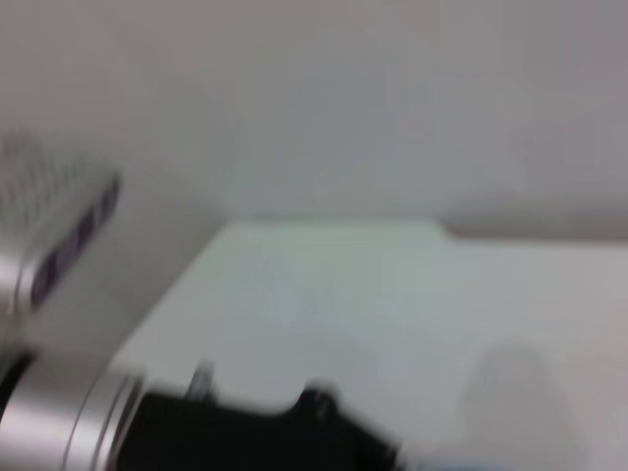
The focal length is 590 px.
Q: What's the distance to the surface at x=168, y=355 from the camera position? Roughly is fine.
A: 0.65 m from the camera.
